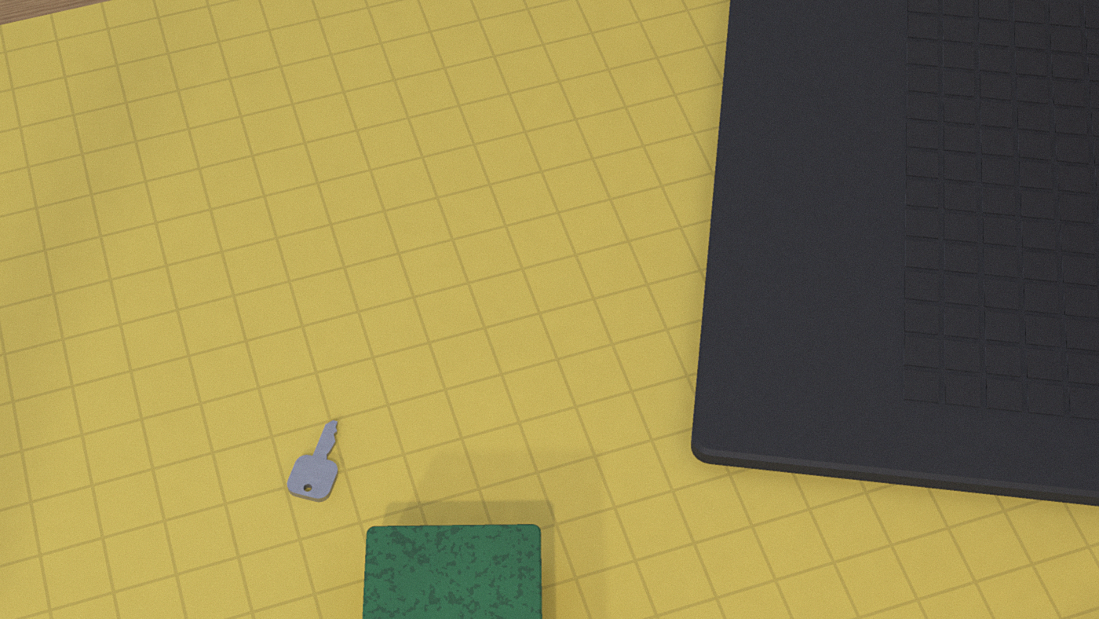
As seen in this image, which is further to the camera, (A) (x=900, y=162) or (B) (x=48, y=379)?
(A) (x=900, y=162)

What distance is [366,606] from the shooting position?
72.4 centimetres

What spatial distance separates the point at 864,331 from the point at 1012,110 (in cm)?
16.5

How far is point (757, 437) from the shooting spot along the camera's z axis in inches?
31.38

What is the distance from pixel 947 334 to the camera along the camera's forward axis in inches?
32.61

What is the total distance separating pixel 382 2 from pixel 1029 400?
16.13 inches

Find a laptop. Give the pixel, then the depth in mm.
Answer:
(907, 246), 857 mm

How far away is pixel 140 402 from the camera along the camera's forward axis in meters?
0.821

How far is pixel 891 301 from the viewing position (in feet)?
2.756

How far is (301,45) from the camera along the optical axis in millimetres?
948

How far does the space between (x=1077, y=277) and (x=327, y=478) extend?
1.219 ft

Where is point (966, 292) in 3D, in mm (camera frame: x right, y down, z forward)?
(201, -8, 842)

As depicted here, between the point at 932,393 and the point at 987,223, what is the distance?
106 mm

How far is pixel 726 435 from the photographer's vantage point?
0.798 meters

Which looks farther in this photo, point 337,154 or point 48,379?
point 337,154

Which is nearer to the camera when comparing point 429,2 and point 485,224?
point 485,224

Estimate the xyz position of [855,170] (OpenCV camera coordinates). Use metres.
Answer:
(0.155, -0.070, 0.885)

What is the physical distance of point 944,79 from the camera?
36.16 inches
